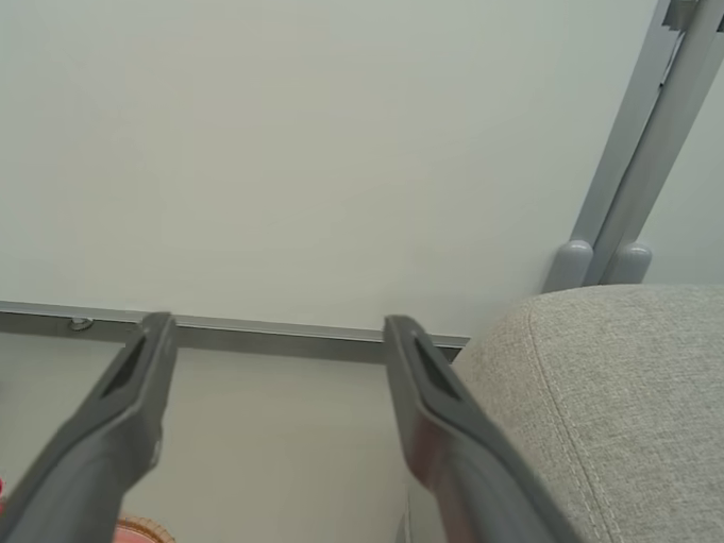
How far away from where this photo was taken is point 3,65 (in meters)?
0.50

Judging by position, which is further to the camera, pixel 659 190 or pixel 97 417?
pixel 659 190

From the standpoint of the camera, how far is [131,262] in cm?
64.5

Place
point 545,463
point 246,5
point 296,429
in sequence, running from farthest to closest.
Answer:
point 296,429
point 246,5
point 545,463

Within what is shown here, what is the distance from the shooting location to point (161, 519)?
1.732 feet

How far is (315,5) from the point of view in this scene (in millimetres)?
499

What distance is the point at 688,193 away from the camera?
2.074 feet

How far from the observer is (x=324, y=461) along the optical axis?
2.037ft

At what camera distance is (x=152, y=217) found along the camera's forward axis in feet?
2.00

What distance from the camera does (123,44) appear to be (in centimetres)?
49.9

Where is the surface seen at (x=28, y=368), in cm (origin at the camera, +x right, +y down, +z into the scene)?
(-47.8, 14.0, 67.2)

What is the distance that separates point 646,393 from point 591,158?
370 millimetres

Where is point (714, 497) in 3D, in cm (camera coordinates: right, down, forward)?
(14.8, 9.6, 24.4)

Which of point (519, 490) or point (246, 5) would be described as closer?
point (519, 490)

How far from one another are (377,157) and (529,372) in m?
0.32

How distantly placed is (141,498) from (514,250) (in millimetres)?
520

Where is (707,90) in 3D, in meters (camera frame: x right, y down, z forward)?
(0.331, -0.175, 0.570)

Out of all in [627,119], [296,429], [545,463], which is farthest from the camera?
[296,429]

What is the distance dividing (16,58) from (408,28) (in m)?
0.41

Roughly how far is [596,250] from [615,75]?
199 millimetres

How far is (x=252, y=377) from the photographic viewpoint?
71.7 cm

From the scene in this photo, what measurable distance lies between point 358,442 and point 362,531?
0.382 ft

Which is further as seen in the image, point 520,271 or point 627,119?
point 520,271
